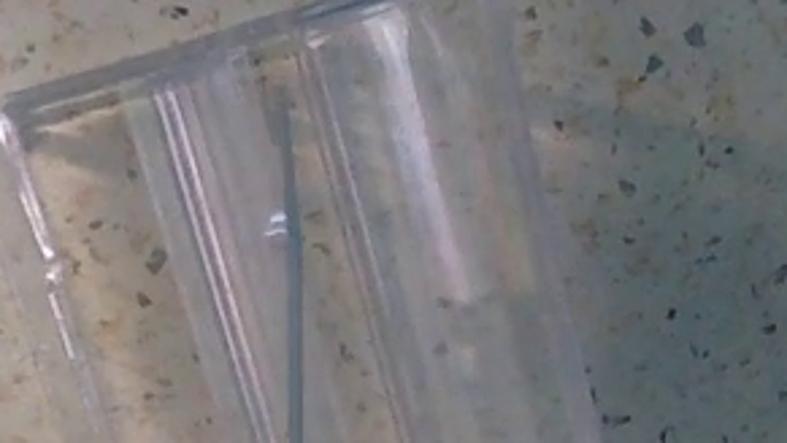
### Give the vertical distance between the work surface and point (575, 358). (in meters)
0.000 m

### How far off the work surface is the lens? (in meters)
0.192 m

